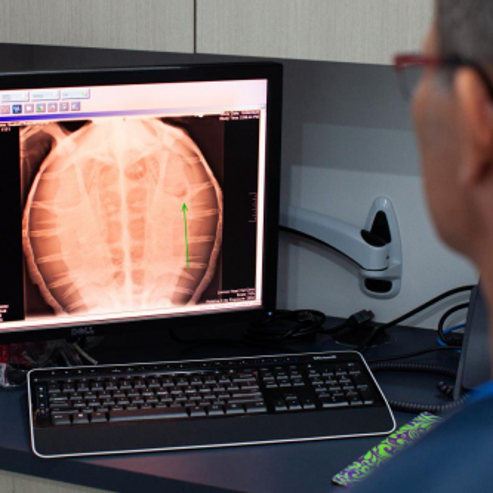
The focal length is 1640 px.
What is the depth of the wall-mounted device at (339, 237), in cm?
231.8
